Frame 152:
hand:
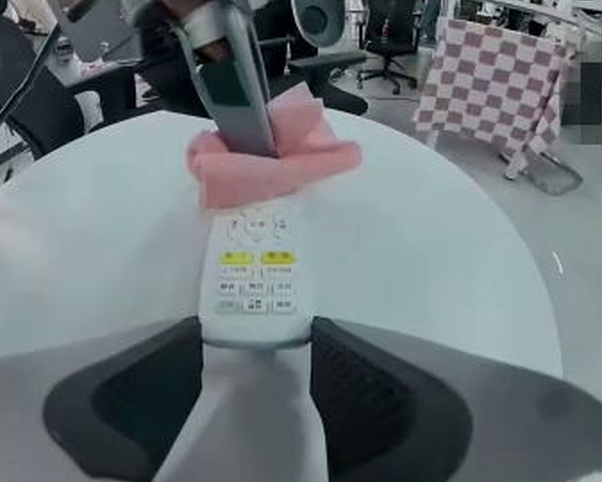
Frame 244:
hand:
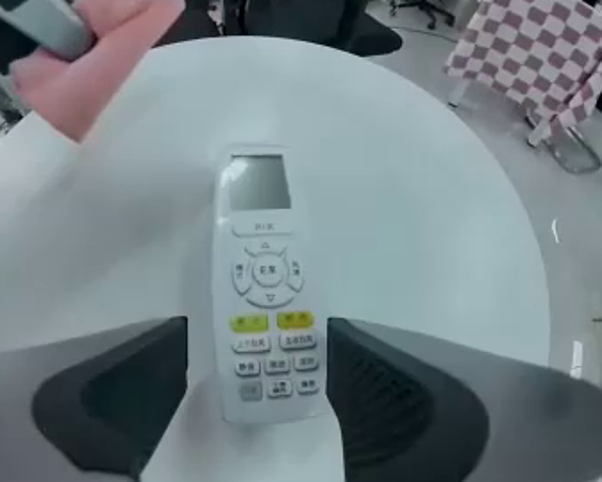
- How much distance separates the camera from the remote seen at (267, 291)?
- 10.4 cm from the camera.
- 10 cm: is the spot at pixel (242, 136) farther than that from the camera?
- Yes
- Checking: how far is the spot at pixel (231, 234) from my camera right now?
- Estimated at 10.8 cm.
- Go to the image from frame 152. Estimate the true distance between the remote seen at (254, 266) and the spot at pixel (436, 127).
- Looks like 146.2 cm.
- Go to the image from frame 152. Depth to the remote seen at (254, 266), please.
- The remote seen at (254, 266) sits about 11.8 cm away.
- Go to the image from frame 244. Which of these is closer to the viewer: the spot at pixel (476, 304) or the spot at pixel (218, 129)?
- The spot at pixel (476, 304) is closer to the camera.
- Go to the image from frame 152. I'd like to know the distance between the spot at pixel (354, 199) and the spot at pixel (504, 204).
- I'd say 136.8 cm.
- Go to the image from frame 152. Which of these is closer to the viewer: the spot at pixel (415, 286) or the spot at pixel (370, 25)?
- That would be the spot at pixel (415, 286).
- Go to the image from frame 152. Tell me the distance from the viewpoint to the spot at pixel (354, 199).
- It's about 21.5 cm away.
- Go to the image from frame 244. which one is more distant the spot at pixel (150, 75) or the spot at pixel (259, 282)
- The spot at pixel (150, 75), it's more distant.
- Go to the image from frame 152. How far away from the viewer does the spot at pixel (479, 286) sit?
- It's about 16.4 cm away.
